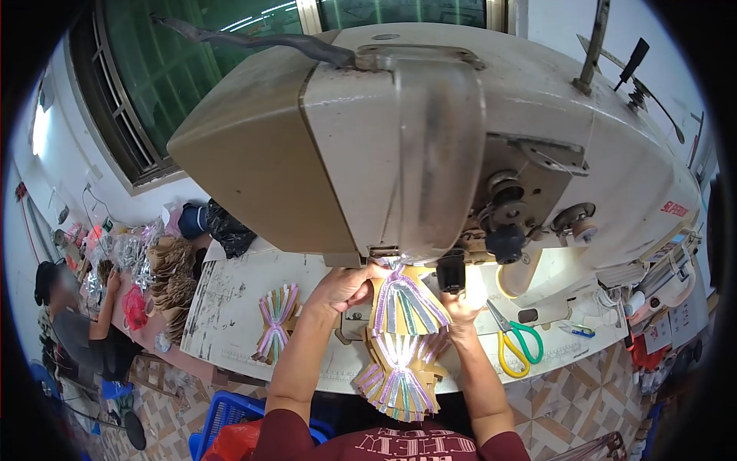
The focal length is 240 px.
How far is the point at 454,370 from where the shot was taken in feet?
1.167

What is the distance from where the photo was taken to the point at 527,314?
0.386m

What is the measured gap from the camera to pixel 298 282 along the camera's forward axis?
1.642 ft

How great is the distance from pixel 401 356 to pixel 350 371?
4.05 inches

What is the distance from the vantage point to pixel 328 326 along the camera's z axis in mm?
310

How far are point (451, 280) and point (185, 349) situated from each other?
0.637 m

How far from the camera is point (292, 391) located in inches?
11.30

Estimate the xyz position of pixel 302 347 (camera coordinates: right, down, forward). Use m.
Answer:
(-0.091, 0.160, 0.297)

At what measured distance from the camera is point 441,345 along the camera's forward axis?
1.234 feet

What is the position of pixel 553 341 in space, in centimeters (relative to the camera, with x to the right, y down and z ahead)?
(39.1, 22.3, 33.5)

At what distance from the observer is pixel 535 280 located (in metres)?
0.322

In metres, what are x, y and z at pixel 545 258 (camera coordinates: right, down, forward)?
(0.288, 0.039, 0.297)

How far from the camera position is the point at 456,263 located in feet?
0.507

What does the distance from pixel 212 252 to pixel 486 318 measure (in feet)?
2.349

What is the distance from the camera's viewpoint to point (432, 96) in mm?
61
